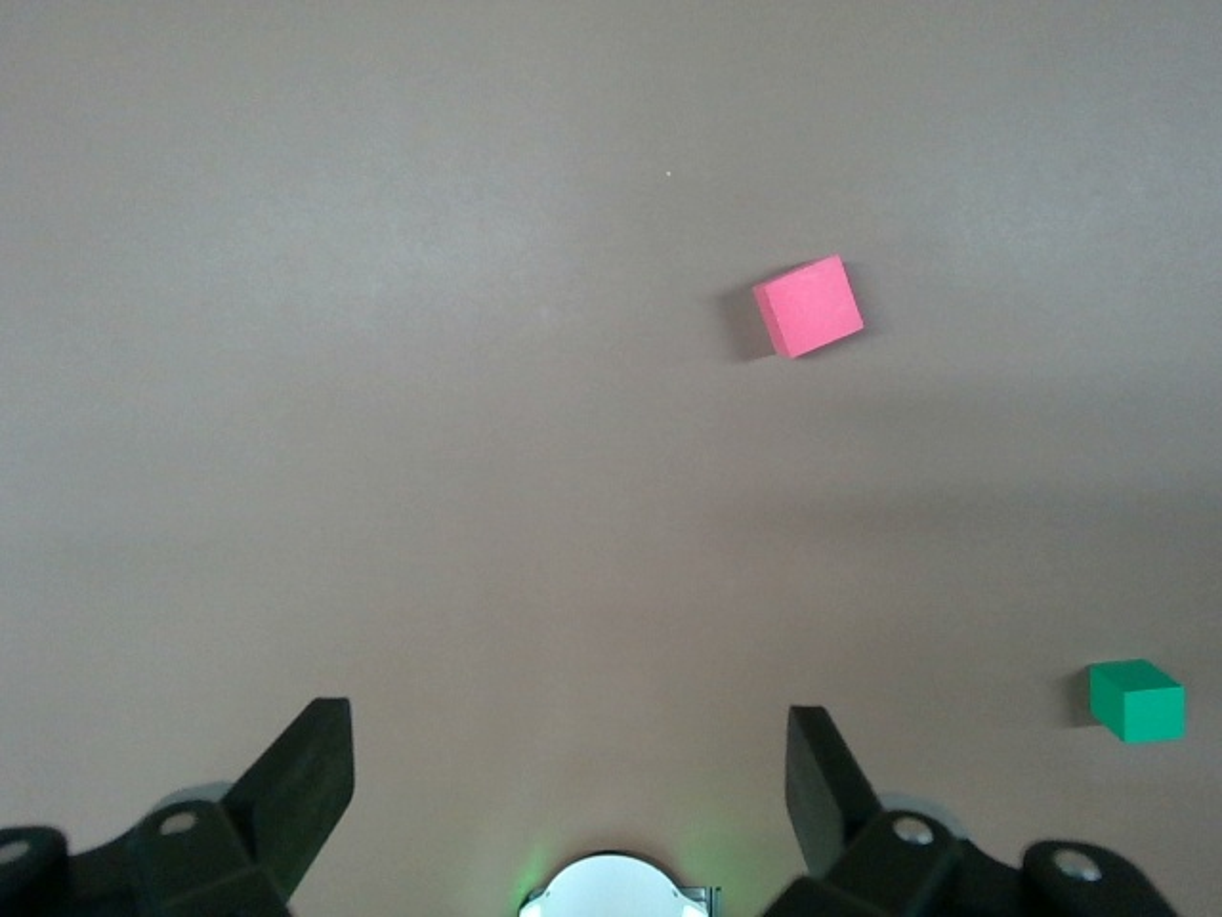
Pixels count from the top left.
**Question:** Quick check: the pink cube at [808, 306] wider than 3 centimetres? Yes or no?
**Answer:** yes

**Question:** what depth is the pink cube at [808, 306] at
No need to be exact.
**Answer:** 56 centimetres

